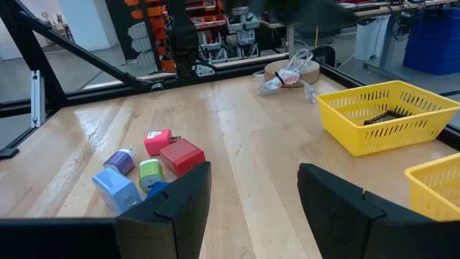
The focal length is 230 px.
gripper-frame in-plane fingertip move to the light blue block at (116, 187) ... 0.142 meters left and 0.098 meters down
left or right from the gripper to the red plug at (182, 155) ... Left
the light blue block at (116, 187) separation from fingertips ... 0.216 meters
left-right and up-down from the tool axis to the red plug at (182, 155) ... 0.080 meters left and 0.095 meters down
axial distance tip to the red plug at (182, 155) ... 0.203 meters
